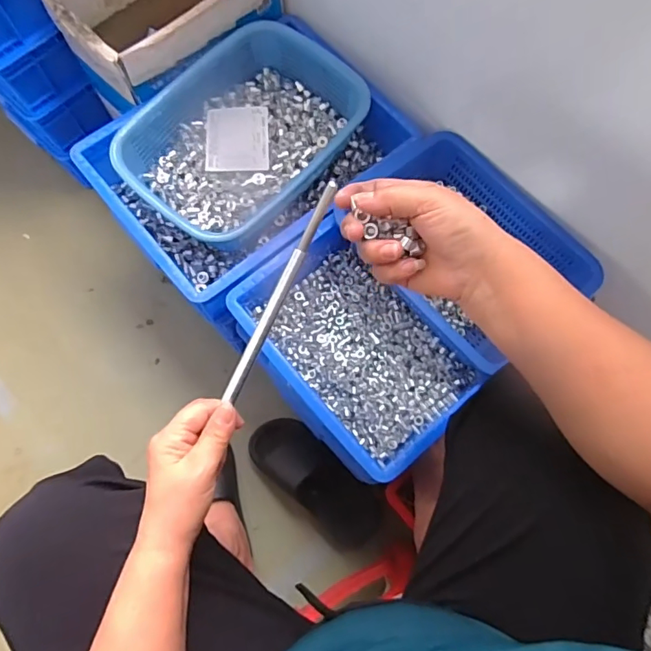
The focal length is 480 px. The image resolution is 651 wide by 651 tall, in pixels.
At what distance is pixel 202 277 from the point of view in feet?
2.279

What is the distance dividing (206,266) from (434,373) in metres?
0.357

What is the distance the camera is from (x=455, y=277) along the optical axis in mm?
359

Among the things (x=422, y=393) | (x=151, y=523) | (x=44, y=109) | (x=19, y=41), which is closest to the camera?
(x=151, y=523)

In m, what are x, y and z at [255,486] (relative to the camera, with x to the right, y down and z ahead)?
(-0.121, 0.280, 0.839)

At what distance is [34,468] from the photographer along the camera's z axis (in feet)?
2.749

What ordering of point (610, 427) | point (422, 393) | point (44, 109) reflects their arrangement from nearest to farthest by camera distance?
1. point (610, 427)
2. point (422, 393)
3. point (44, 109)

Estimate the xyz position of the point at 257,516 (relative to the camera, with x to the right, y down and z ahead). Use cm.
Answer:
(-11.6, 32.6, 82.5)

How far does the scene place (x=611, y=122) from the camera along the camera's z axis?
21.89 inches

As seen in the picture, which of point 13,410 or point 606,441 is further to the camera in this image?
point 13,410

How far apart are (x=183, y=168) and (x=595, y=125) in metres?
0.551

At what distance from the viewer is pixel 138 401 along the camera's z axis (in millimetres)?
889

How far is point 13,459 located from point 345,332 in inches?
24.79

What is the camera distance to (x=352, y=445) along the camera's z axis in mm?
566

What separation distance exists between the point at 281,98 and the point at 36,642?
732mm

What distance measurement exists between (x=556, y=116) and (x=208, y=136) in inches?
18.85

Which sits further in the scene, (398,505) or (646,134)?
(398,505)

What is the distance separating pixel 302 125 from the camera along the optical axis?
74.1cm

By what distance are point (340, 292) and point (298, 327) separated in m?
0.082

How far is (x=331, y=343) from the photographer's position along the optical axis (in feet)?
2.282

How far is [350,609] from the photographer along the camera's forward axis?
1.460 feet

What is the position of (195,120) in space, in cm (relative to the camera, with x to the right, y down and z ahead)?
(-20.4, -32.2, 75.7)

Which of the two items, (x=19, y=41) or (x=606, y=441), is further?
(x=19, y=41)
